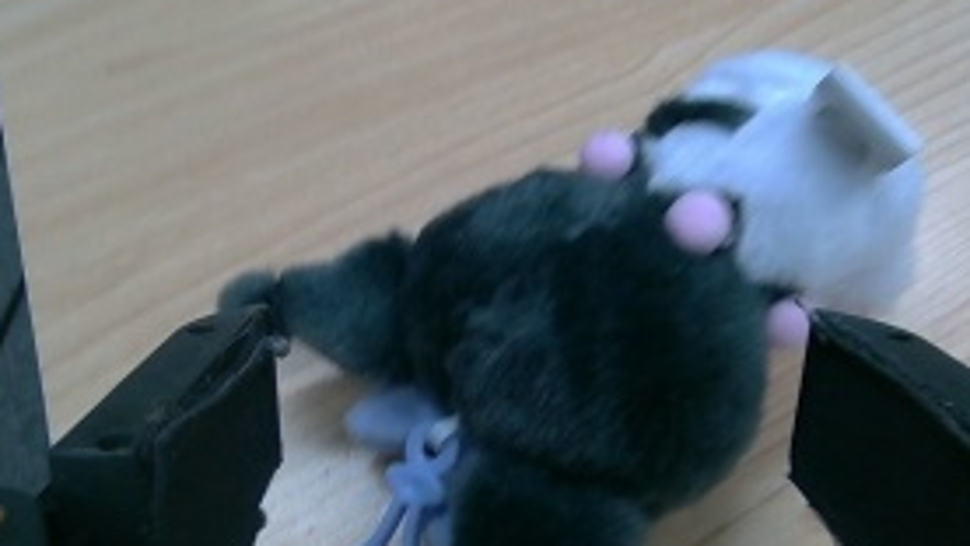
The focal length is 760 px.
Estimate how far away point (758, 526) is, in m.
0.146
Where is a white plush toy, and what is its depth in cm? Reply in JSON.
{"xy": [782, 138], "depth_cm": 12.8}
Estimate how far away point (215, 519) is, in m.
0.081
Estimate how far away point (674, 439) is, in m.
0.120
